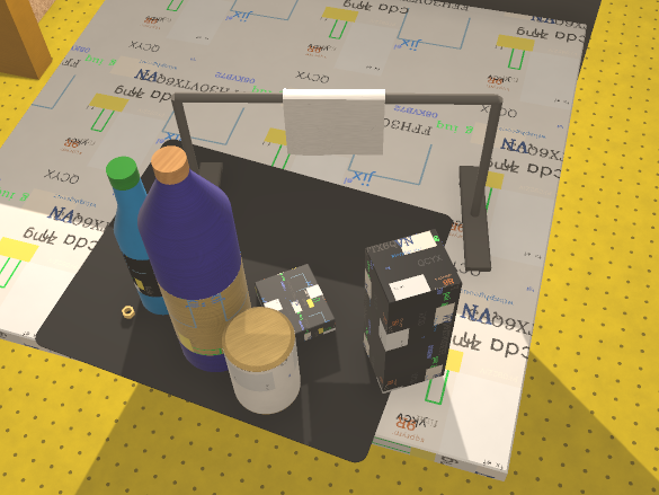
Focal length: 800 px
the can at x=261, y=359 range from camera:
78.9cm
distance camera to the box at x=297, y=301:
92.5cm
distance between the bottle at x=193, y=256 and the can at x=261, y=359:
13.5cm
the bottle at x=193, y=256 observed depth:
71.9cm
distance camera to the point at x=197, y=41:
123.4cm
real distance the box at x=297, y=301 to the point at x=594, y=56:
194.3cm
